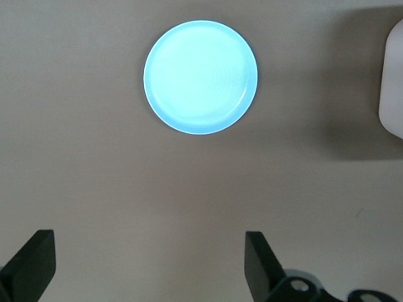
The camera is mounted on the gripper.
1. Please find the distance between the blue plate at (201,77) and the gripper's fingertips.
0.408 metres.
